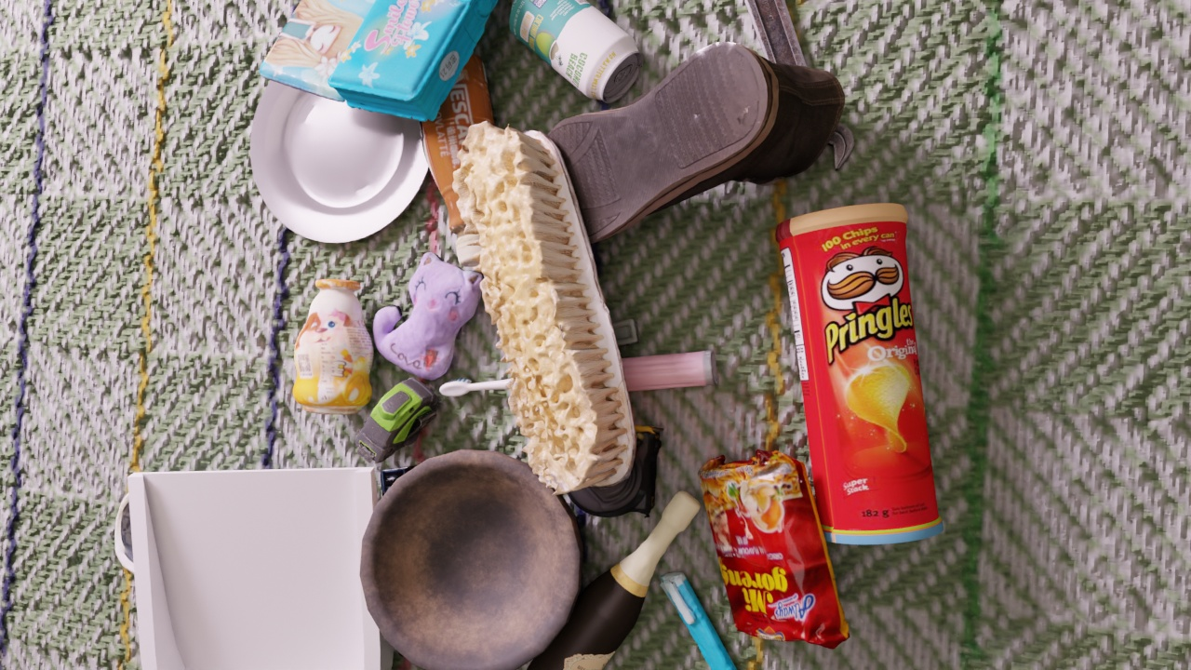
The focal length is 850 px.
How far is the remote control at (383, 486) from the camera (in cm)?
69.5
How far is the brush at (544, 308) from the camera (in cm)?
60.6
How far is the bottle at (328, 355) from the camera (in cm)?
69.8
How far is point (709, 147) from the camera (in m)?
0.57
